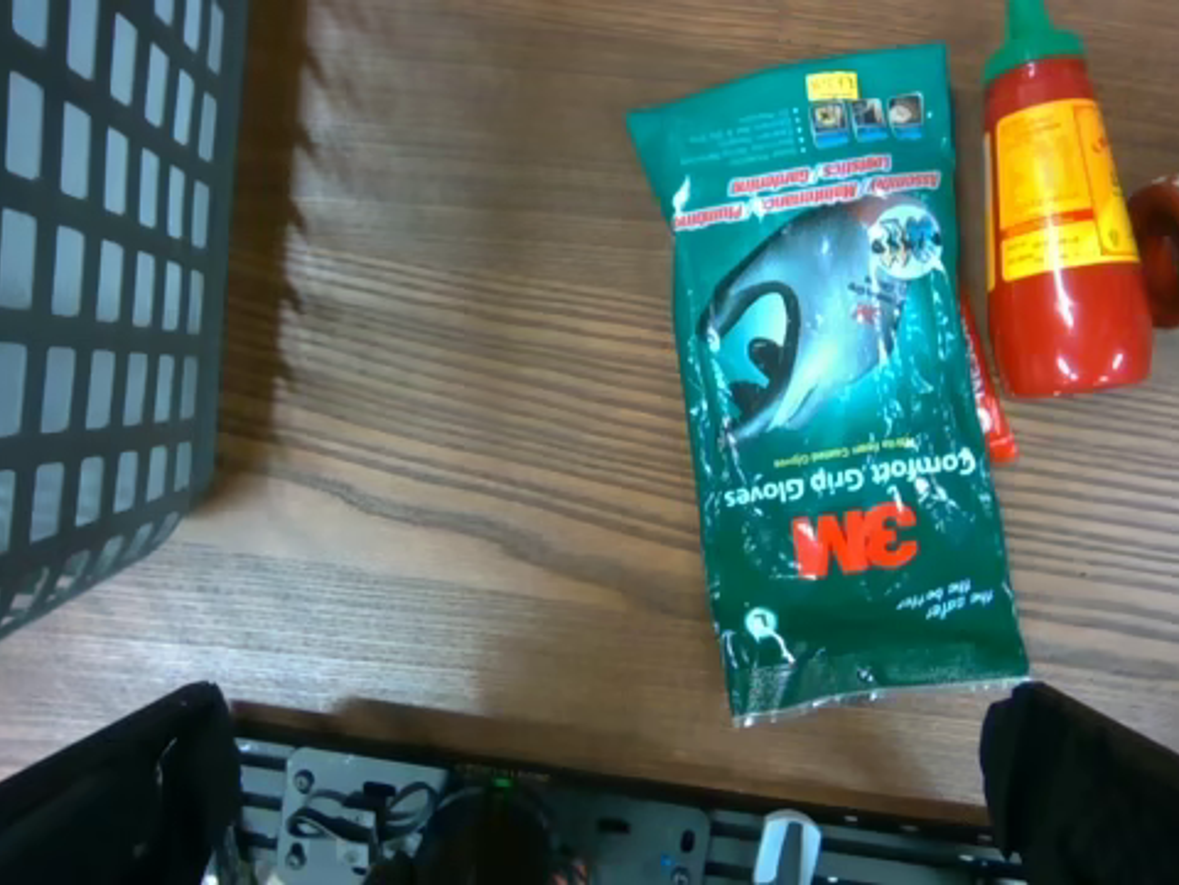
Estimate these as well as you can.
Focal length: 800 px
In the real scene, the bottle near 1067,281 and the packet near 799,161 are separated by 5 in, point to point.
